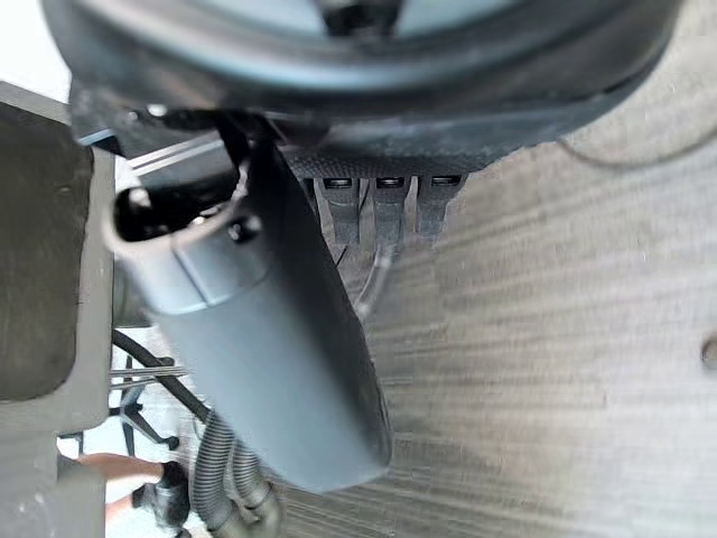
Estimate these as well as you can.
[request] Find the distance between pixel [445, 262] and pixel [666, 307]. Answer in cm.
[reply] 38.4 cm
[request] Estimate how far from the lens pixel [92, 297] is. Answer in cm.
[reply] 26.7 cm
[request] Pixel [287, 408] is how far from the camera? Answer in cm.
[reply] 6.6 cm
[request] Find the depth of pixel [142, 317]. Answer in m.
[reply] 0.402 m
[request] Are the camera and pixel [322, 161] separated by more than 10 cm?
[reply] no
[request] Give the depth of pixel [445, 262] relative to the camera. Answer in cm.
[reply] 76.7 cm
